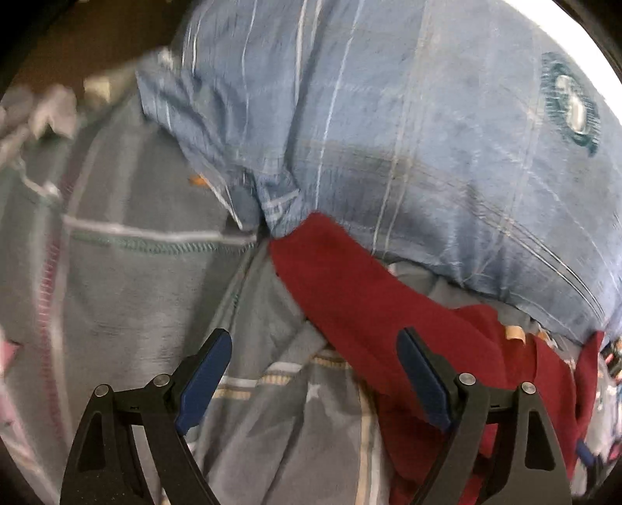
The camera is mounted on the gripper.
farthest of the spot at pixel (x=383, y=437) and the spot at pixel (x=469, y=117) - the spot at pixel (x=469, y=117)
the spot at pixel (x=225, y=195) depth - 20.1 cm
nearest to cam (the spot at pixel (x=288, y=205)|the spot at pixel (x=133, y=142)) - the spot at pixel (x=133, y=142)
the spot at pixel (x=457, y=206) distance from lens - 23.1 cm
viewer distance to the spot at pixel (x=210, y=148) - 18.5 cm
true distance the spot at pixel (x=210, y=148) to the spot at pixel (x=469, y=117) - 26.1 cm
